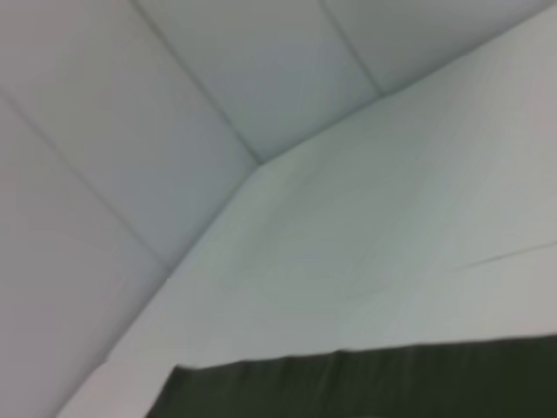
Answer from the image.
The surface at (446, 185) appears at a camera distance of 23.3 in.
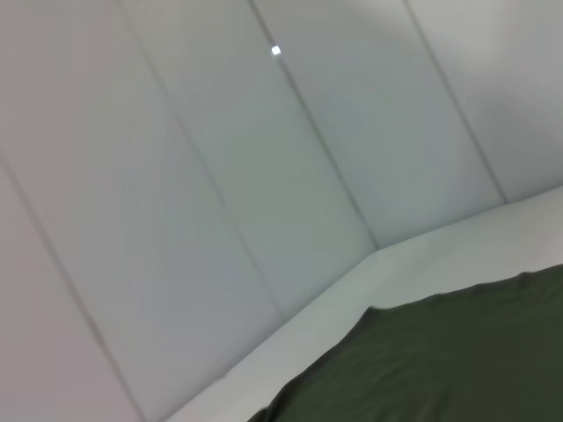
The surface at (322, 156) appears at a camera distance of 56.6 in.
